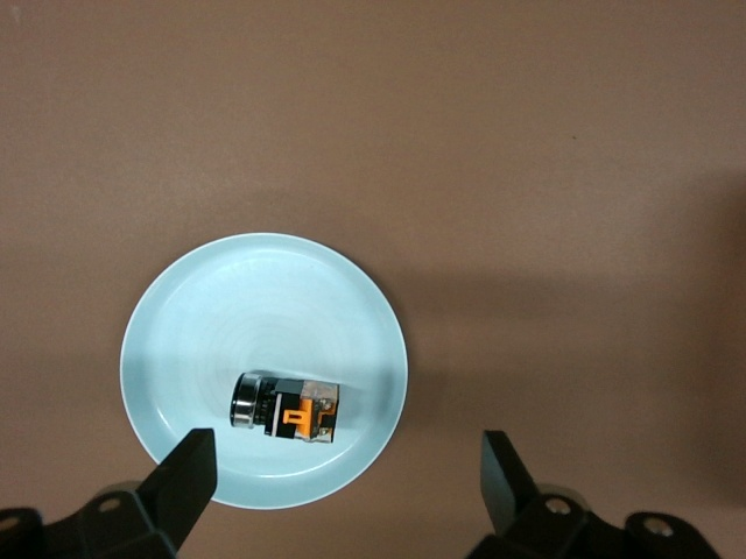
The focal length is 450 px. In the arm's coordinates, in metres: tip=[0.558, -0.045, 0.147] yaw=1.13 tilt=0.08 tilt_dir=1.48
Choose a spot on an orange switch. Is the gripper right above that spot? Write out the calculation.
Orange switch: pixel (288, 408)
Where the gripper would land: (346, 361)
Gap right in the picture ≈ -0.037 m
Gap up in the picture ≈ -0.021 m
Picture right, in the arm's axes = (cos(yaw), sin(yaw)) = (cos(1.13), sin(1.13)) = (0.427, 0.904)
Picture up, in the arm's axes = (-sin(yaw), cos(yaw)) = (-0.904, 0.427)
Move = gap right × picture right + gap up × picture up = -0.037 × (0.427, 0.904) + (-0.021) × (-0.904, 0.427) = (0.003, -0.042) m
New position = tip + move = (0.558, -0.045) + (0.003, -0.042) = (0.561, -0.087) m
Distance to move = √(0.003² + (-0.042)²) = 0.042 m
Lined up (within 0.02 m)? 0.042 ≥ 0.02, so no
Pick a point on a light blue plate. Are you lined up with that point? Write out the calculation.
Light blue plate: pixel (234, 316)
Where the gripper would land: (346, 361)
Gap right in the picture ≈ -0.075 m
Gap up in the picture ≈ 0.034 m
Picture right, in the arm's axes = (cos(yaw), sin(yaw)) = (cos(1.13), sin(1.13)) = (0.427, 0.904)
Picture up, in the arm's axes = (-sin(yaw), cos(yaw)) = (-0.904, 0.427)
Move = gap right × picture right + gap up × picture up = -0.075 × (0.427, 0.904) + 0.034 × (-0.904, 0.427) = (-0.063, -0.053) m
New position = tip + move = (0.558, -0.045) + (-0.063, -0.053) = (0.495, -0.098) m
Distance to move = √((-0.063)² + (-0.053)²) = 0.082 m
Lined up (within 0.02 m)? 0.082 ≥ 0.02, so no
